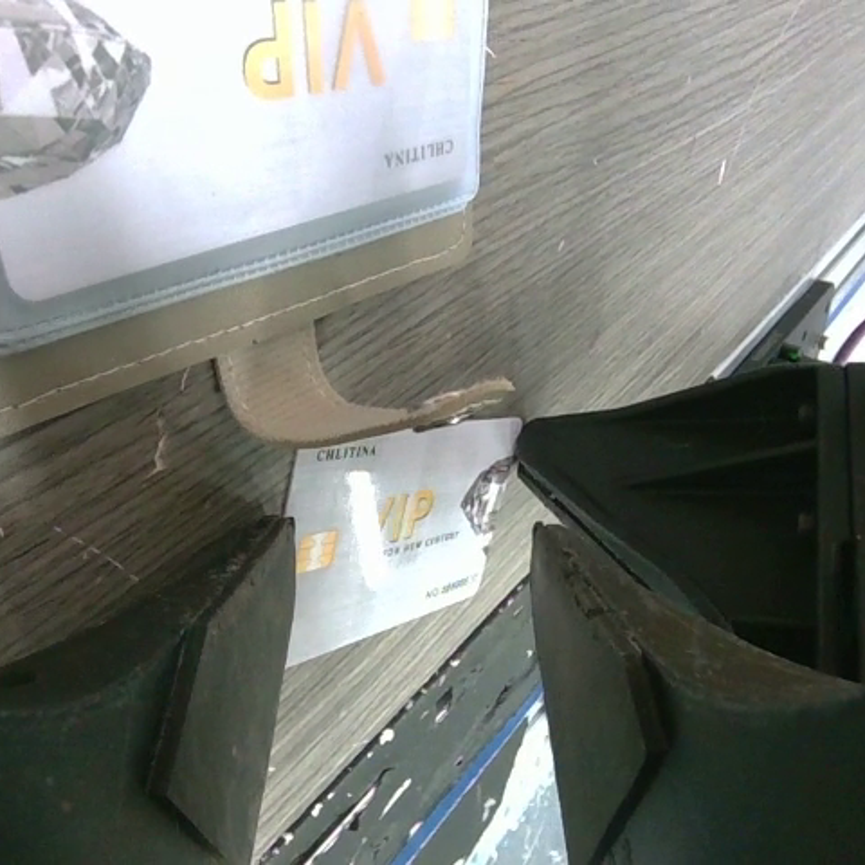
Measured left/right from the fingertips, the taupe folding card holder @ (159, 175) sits 3.0 cm to the left.
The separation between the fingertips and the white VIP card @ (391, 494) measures 2.8 cm.
